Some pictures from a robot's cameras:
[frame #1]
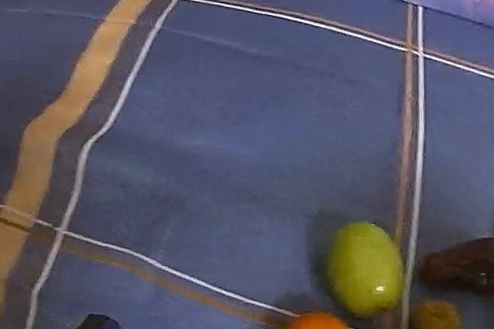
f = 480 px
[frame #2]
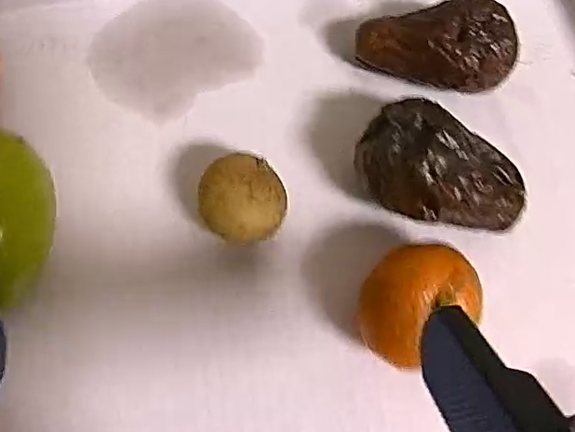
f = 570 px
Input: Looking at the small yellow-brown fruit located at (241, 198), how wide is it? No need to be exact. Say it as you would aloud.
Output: One inch.
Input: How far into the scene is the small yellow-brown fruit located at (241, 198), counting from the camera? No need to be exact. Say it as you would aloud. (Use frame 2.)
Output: Six inches.
